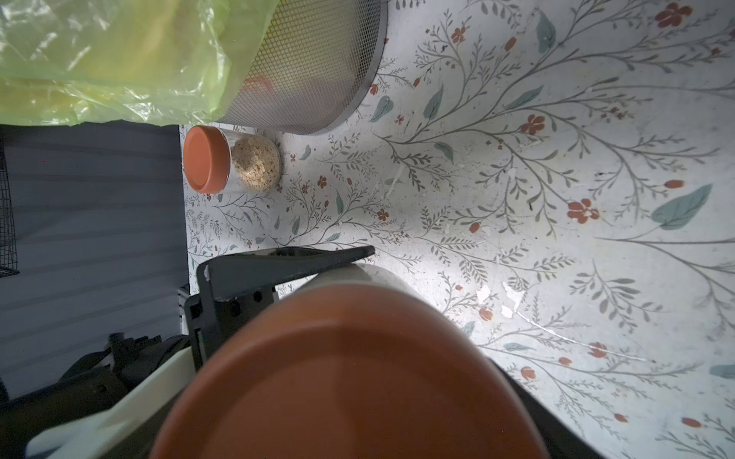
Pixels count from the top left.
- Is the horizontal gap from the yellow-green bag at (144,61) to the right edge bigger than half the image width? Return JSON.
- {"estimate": "yes"}
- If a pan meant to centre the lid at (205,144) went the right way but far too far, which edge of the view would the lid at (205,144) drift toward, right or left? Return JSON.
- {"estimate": "right"}
